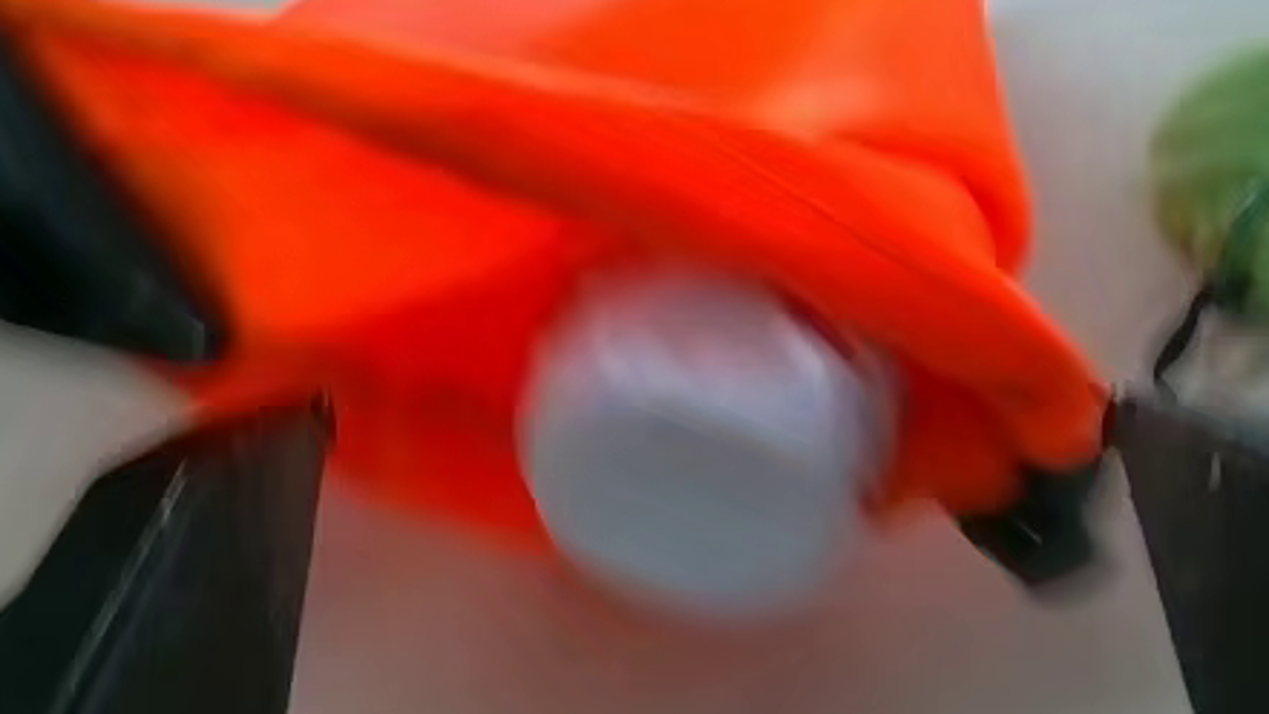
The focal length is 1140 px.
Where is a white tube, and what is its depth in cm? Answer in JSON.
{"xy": [703, 439], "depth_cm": 9.3}
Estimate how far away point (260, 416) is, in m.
0.094
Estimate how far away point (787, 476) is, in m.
0.095
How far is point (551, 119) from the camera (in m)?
0.086
